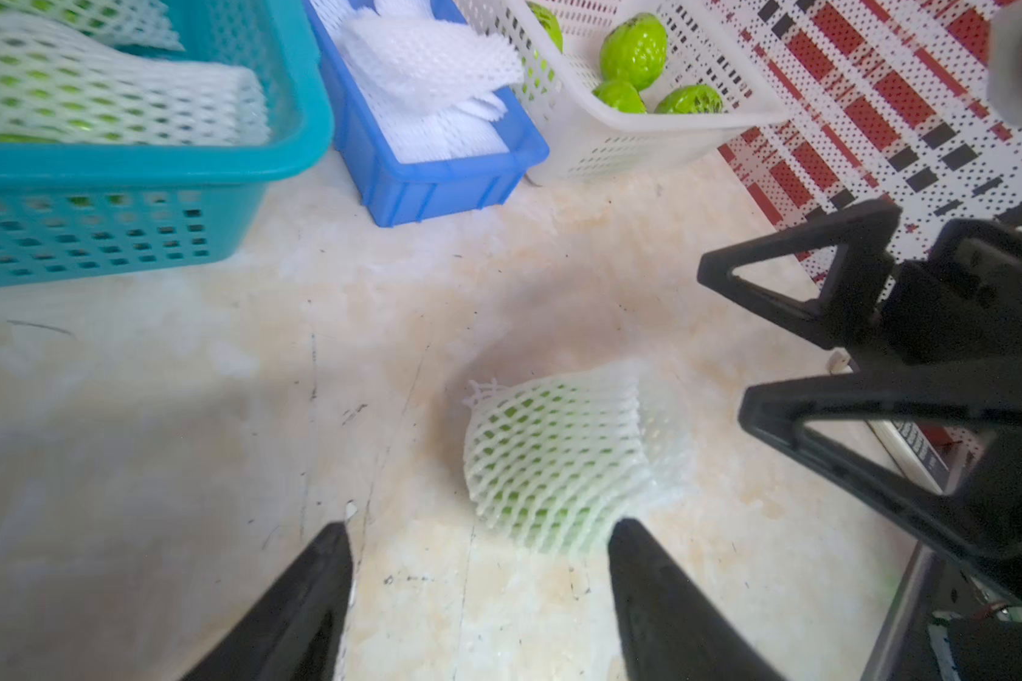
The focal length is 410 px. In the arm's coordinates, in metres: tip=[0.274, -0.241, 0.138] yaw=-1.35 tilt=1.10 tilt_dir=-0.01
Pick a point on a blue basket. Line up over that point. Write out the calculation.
Blue basket: pixel (1, 214)
Going straight down, the gripper lands at: (371, 573)
Offset right in the image ≈ -0.148 m
Offset up in the image ≈ 0.090 m
Image right, in the arm's axes = (cos(yaw), sin(yaw)) = (cos(-1.35), sin(-1.35)) = (0.219, -0.976)
Image up, in the arm's axes = (-sin(yaw), cos(yaw)) = (0.976, 0.219)
Move = offset right · image right + offset up · image up = -0.148 · (0.219, -0.976) + 0.090 · (0.976, 0.219) = (0.055, 0.164) m
Target = tip + move = (0.274, -0.241) + (0.055, 0.164) = (0.329, -0.077) m
Length of the move = √(0.055² + 0.164²) = 0.173 m
Lined up to begin with (within 0.02 m)? 0.173 ≥ 0.02, so no
